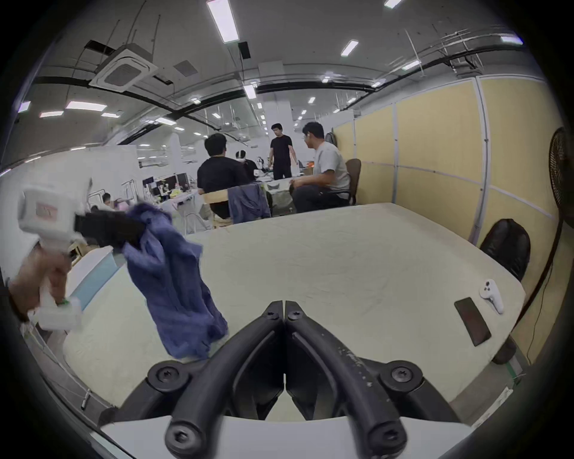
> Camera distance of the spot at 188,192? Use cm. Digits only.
180.2
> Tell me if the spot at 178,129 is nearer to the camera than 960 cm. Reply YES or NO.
YES.
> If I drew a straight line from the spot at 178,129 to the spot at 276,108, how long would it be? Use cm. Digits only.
466.6
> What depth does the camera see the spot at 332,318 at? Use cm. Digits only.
39.0
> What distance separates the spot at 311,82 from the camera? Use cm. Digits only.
458.4
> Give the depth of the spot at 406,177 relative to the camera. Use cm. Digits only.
128.5
